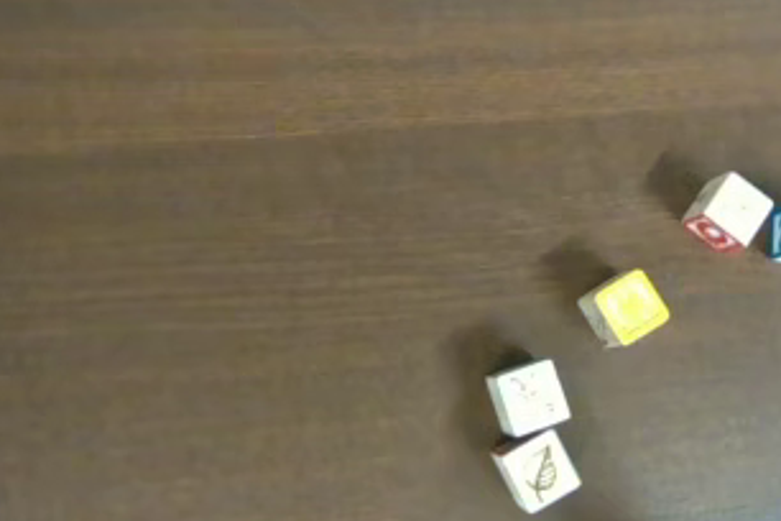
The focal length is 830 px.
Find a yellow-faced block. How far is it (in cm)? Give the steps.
Pixel: (621, 307)
Endpoints: (596, 328), (654, 291)
Size in the image = sqrt((654 - 596)^2 + (328 - 291)^2) = 69 px
Actual size: about 3.6 cm
Distance = focal length * actual size / size in the image = 830 * 3.6 / 69 = 43.3 cm
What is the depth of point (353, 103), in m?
0.474
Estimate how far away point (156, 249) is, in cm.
44.4
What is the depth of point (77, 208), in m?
0.445
